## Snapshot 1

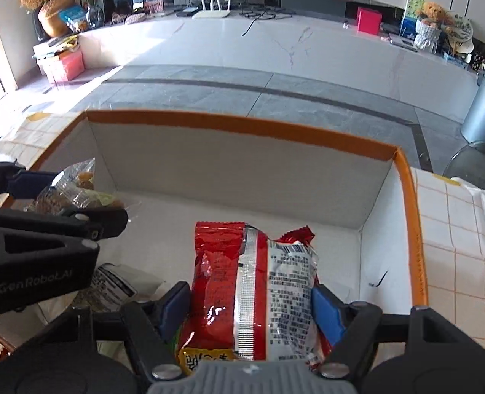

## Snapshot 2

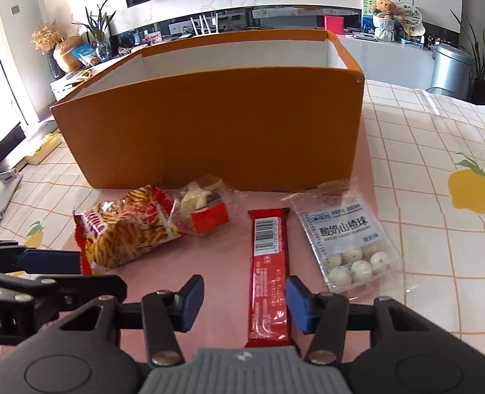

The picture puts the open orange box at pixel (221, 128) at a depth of 21cm.
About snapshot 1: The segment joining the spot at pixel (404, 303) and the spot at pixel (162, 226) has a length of 23cm.
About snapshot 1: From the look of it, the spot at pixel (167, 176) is 28cm from the camera.
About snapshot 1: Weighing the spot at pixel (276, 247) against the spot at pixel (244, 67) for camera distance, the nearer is the spot at pixel (276, 247).
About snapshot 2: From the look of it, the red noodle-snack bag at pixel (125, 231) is 19cm from the camera.
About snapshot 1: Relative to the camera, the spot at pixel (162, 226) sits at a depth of 29cm.
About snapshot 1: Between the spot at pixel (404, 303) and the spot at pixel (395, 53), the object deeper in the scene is the spot at pixel (395, 53).
